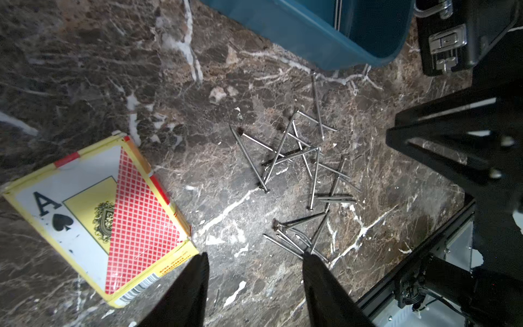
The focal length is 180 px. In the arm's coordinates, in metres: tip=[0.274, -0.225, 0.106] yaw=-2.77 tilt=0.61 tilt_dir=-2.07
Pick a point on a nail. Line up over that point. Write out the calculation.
Nail: at (242, 148)
Where the gripper would land: (212, 207)
Offset right in the picture: about 0.031 m
Offset up in the picture: about 0.053 m
Picture right, in the arm's axes = (cos(yaw), sin(yaw)) = (cos(-2.77), sin(-2.77)) = (-0.932, -0.363)
Picture up, in the arm's axes = (-sin(yaw), cos(yaw)) = (0.363, -0.932)
Move = offset right * picture right + offset up * picture up = 0.031 * (-0.932, -0.363) + 0.053 * (0.363, -0.932) = (-0.010, -0.061) m
Goal = tip + move = (0.274, -0.225) + (-0.010, -0.061) = (0.264, -0.286) m
Length of the move = sqrt((-0.010)^2 + (-0.061)^2) = 0.062 m
Lined up before the move (within 0.02 m)? 0.062 >= 0.02, so no
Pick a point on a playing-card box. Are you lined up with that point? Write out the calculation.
Playing-card box: at (95, 202)
Where the gripper would land: (212, 207)
Offset right in the picture: about -0.081 m
Offset up in the picture: about 0.022 m
Picture right, in the arm's axes = (cos(yaw), sin(yaw)) = (cos(-2.77), sin(-2.77)) = (-0.932, -0.363)
Picture up, in the arm's axes = (-sin(yaw), cos(yaw)) = (0.363, -0.932)
Move = offset right * picture right + offset up * picture up = -0.081 * (-0.932, -0.363) + 0.022 * (0.363, -0.932) = (0.083, 0.009) m
Goal = tip + move = (0.274, -0.225) + (0.083, 0.009) = (0.357, -0.216) m
Length of the move = sqrt(0.083^2 + 0.009^2) = 0.083 m
Lined up (within 0.02 m)? 0.083 >= 0.02, so no
